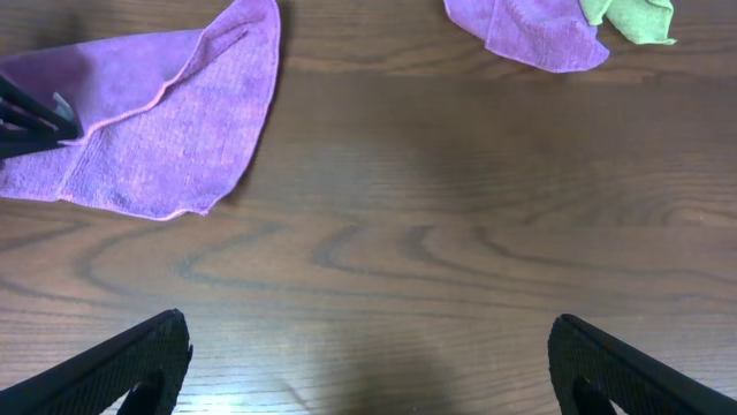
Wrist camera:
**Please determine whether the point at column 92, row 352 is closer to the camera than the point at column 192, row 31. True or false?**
true

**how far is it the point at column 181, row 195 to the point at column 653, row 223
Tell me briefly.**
About 52 cm apart.

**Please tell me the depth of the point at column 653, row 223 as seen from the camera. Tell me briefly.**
It's 42 cm away.

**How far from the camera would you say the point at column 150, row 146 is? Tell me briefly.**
It's 40 cm away.

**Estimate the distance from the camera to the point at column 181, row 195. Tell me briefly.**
I'd say 38 cm.

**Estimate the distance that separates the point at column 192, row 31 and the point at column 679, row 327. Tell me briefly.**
Roughly 63 cm in a straight line.

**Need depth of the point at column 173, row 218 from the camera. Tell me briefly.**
Depth: 38 cm.

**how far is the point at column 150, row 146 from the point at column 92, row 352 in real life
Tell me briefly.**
About 38 cm, straight-line.

